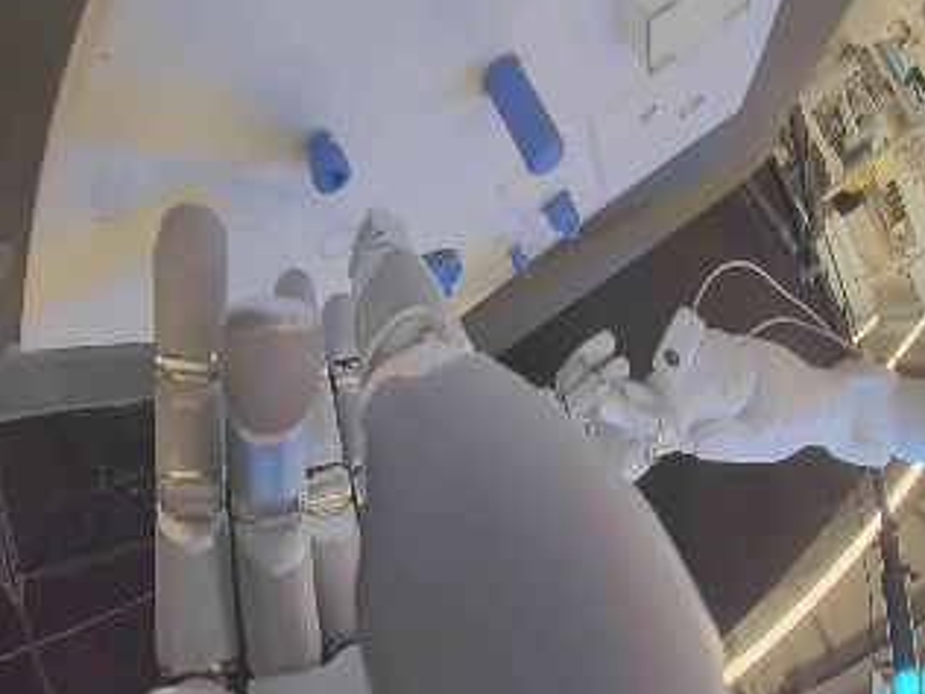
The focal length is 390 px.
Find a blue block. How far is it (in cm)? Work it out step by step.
Location: (522, 109)
Edge pixels: (495, 60), (552, 169)
Apparent span = √((552 - 495)² + (169 - 60)²) = 123 px
True span ≈ 4.5 cm
Distance = focal length · true span / apparent span = 390 · 4.5 / 123 = 14.3 cm
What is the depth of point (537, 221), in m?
0.321
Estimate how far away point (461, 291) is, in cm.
38.3
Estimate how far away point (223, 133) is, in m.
0.114
